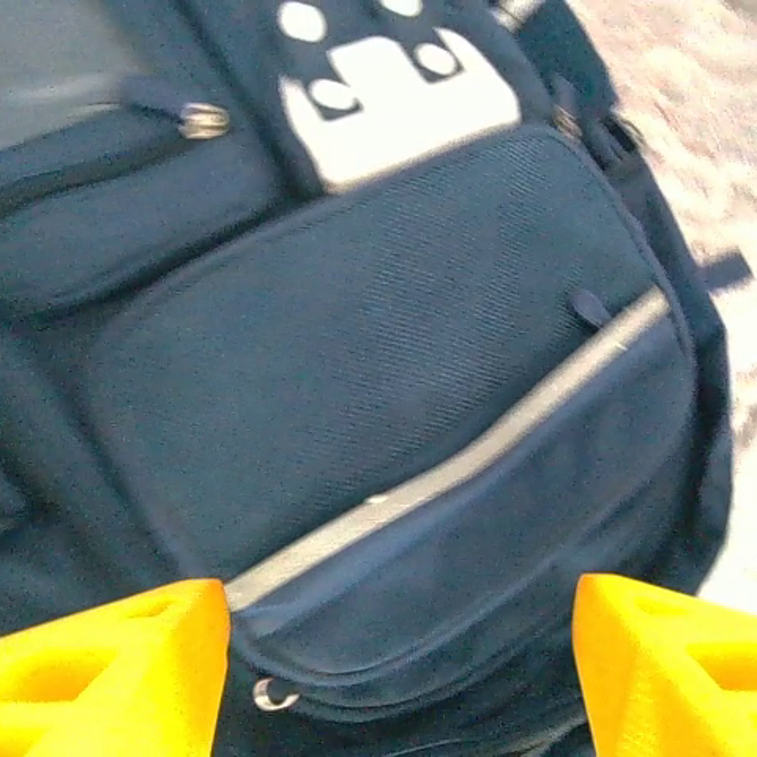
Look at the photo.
Q: Left or right of the gripper: the zipper seen at (197, 122)?
A: left
Q: Distance from the jaw tips to the zipper seen at (197, 122) along the approach axis? In centimetres, please.
A: 19.8 cm
Q: up or down, end-effector frame, gripper line to the zipper seen at (197, 122), how far
In centimetres, please.
A: up by 5.8 cm
